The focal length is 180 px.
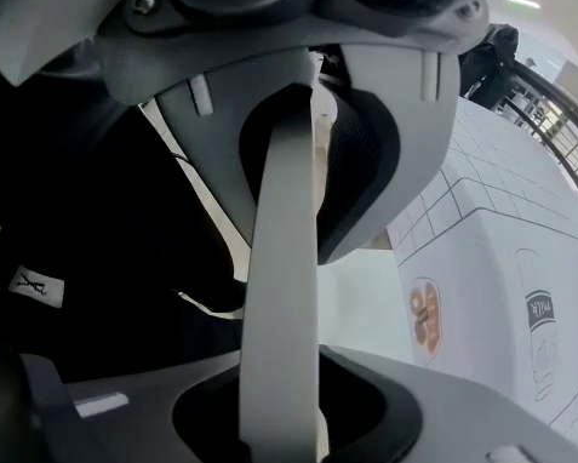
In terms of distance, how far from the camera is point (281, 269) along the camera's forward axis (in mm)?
56

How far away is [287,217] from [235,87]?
4.5 centimetres

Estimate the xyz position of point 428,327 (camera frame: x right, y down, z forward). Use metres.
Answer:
(0.251, 0.169, 0.249)

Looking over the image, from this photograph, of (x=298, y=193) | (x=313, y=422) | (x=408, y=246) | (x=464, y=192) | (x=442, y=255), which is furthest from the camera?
(x=408, y=246)

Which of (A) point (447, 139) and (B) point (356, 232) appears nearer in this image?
(A) point (447, 139)

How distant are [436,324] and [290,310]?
1.087 ft

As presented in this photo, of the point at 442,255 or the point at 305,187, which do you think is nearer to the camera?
the point at 305,187

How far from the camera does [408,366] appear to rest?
0.185 ft

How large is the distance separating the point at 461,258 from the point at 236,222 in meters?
0.292

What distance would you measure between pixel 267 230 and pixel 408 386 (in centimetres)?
7.5

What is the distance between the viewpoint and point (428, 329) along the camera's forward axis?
247mm

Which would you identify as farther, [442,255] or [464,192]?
[442,255]

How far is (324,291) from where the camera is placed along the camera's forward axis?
0.474 m

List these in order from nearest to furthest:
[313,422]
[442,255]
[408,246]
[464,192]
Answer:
[313,422] < [464,192] < [442,255] < [408,246]

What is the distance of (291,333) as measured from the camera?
0.045 m

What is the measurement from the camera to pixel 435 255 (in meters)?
0.255

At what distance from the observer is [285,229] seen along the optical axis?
6.3 cm

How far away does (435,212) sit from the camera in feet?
0.848

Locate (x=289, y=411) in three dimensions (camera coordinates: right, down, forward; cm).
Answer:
(-0.1, 4.5, 3.4)

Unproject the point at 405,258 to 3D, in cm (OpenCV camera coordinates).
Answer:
(25.9, 5.7, 35.8)

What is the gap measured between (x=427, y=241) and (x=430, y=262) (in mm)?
39

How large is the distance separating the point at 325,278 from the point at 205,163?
0.475m

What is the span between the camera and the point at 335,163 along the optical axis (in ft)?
0.297
